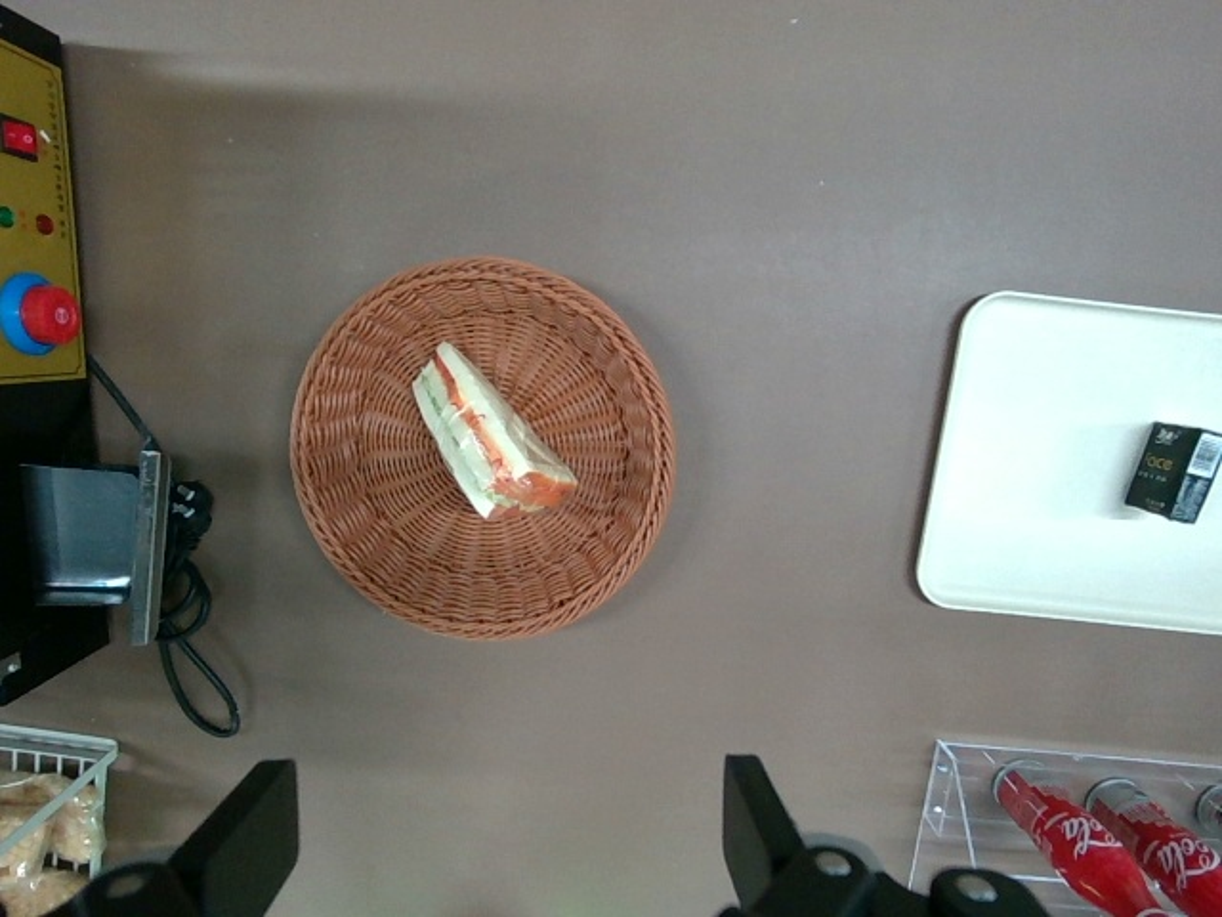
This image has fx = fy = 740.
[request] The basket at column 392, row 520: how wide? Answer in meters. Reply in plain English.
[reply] I'd say 0.289 meters.
